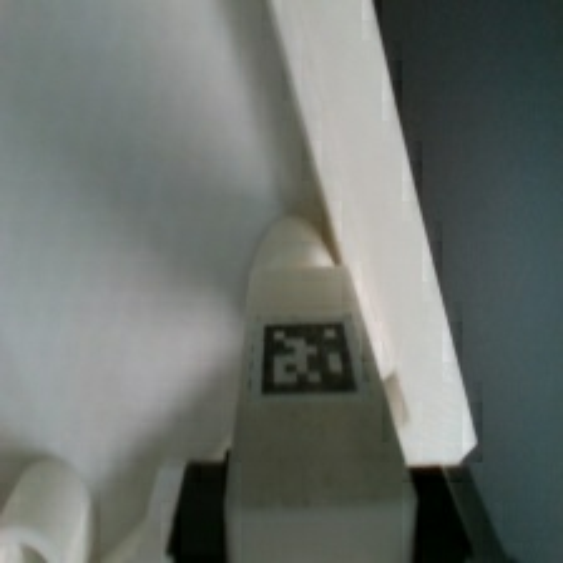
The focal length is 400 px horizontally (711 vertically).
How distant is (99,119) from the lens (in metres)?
0.142

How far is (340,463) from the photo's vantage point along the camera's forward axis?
0.069 meters

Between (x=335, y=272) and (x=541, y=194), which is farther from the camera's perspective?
(x=541, y=194)

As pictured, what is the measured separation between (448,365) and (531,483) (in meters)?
0.083

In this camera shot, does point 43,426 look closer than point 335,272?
No

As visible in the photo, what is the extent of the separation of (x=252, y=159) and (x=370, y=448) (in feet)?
0.304

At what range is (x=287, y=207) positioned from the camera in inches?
6.02

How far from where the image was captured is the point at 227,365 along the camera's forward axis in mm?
161

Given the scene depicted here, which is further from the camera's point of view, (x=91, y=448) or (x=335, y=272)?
(x=91, y=448)

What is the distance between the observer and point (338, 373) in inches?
3.28

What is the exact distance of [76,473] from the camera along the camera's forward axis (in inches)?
6.41

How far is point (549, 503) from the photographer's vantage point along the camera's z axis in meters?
0.191

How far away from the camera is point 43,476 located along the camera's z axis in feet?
0.504

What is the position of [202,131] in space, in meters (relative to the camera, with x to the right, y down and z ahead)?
(-0.031, -0.030, 0.146)

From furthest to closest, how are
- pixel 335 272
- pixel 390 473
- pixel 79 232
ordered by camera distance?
pixel 79 232, pixel 335 272, pixel 390 473

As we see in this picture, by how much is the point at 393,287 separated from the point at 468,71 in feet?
0.199

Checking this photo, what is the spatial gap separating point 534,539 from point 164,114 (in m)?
0.202

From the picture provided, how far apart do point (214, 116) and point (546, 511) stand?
0.186 m

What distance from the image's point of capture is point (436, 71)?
0.153m

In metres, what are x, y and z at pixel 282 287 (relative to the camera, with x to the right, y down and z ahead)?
(-0.001, 0.002, 0.104)

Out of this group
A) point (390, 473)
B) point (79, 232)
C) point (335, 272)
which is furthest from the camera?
point (79, 232)

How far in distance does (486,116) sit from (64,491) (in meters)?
0.185

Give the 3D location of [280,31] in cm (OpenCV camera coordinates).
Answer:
(-0.2, -4.1, 11.8)
